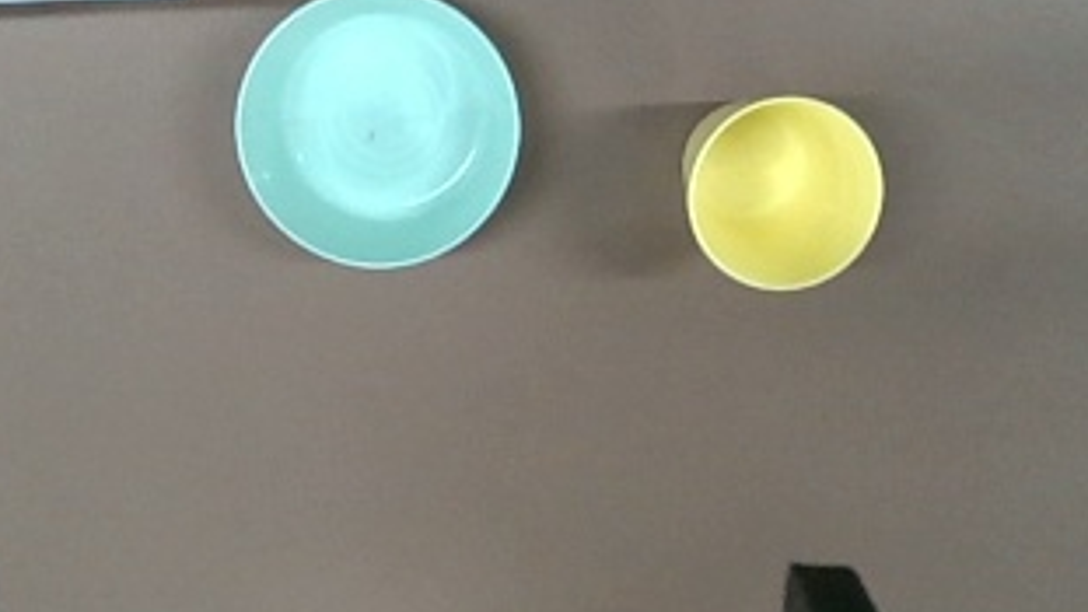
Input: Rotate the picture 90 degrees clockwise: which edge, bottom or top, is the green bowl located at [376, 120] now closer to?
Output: Top
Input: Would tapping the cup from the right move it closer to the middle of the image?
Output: Yes
